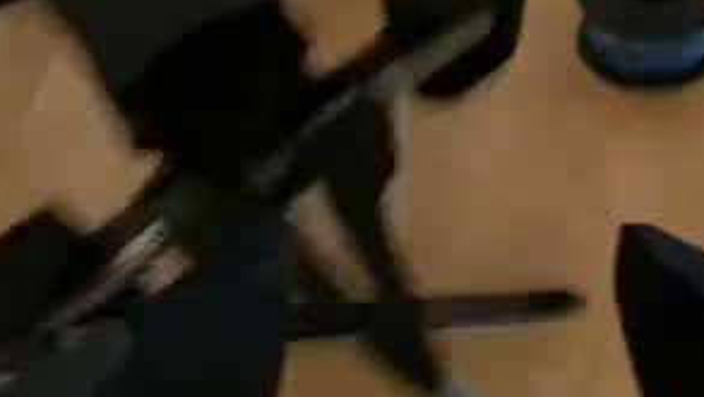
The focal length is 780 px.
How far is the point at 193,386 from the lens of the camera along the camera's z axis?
2.78 inches

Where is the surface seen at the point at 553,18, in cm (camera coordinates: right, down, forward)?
(10.1, -9.0, 38.0)

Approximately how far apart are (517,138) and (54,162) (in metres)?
0.240

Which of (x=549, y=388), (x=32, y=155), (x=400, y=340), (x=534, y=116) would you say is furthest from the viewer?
(x=32, y=155)

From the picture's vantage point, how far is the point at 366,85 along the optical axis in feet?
0.770

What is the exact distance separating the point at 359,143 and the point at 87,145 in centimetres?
22.9

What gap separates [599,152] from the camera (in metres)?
0.328

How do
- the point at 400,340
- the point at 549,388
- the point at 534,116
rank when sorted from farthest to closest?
the point at 534,116
the point at 549,388
the point at 400,340

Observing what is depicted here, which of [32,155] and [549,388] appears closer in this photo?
[549,388]

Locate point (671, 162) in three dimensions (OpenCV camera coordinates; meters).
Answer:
(0.132, -0.015, 0.316)

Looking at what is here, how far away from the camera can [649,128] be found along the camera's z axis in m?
0.328

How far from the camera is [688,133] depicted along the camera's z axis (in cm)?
32.1

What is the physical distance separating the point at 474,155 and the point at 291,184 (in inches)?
5.15

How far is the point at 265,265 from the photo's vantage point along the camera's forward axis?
0.094 metres

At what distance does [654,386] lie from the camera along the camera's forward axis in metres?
0.095

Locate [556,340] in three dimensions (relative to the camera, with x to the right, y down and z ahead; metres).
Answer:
(0.076, 0.052, 0.293)

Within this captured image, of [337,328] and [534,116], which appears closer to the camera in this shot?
[337,328]

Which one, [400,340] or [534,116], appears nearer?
[400,340]

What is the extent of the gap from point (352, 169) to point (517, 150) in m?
0.130

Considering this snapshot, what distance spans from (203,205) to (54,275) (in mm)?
44

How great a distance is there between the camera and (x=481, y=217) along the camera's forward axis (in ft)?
1.072

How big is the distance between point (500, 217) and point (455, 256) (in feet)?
0.083

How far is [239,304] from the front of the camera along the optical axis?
0.275 feet
